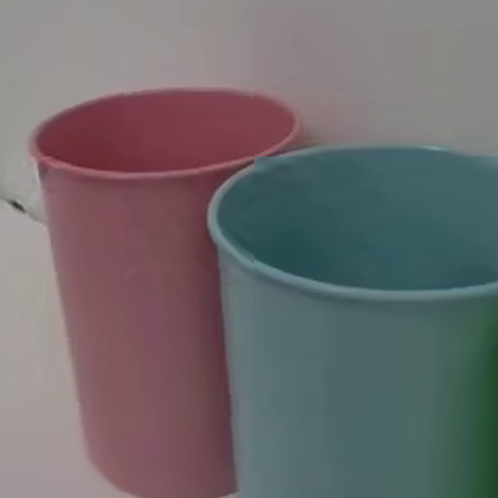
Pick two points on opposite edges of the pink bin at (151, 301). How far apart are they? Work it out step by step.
Physical span ≈ 26.0 cm
Edge pixels: (102, 474), (174, 91)
Span in pixels = √((174 − 102)² + (474 − 91)²) = 390 px
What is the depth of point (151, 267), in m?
0.433
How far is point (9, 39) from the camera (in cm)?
84.7
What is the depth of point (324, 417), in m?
0.320
